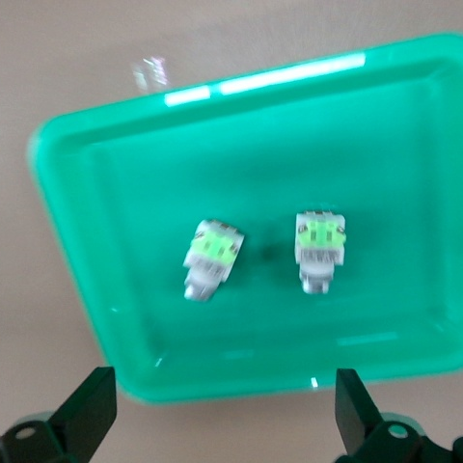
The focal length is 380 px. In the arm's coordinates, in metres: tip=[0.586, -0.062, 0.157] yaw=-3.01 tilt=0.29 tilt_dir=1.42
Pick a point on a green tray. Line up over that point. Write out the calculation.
Green tray: at (375, 135)
Where the gripper would land: (253, 239)
Gap right in the image ≈ 0.094 m
Gap up in the image ≈ 0.084 m
Image right, in the arm's axes = (cos(yaw), sin(yaw)) = (cos(-3.01), sin(-3.01)) = (-0.991, -0.131)
Image up, in the arm's axes = (-sin(yaw), cos(yaw)) = (0.131, -0.991)
Move = gap right × image right + gap up × image up = 0.094 × (-0.991, -0.131) + 0.084 × (0.131, -0.991) = (-0.082, -0.096) m
New position = tip + move = (0.586, -0.062) + (-0.082, -0.096) = (0.504, -0.158) m
Distance to move = √((-0.082)² + (-0.096)²) = 0.126 m
Lined up to begin with (within 0.02 m)? 0.126 ≥ 0.02, so no
